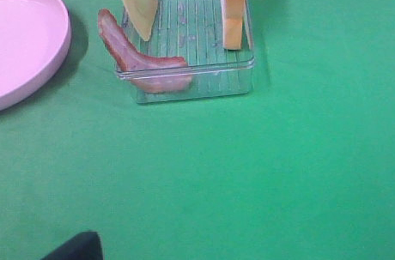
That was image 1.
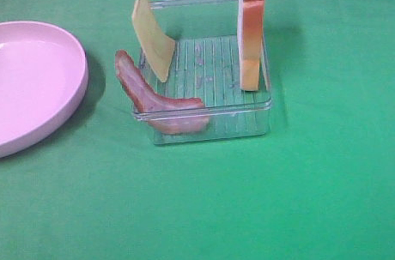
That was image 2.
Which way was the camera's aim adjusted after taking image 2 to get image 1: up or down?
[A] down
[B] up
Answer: [A]
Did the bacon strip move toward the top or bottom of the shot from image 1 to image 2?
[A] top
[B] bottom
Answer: [B]
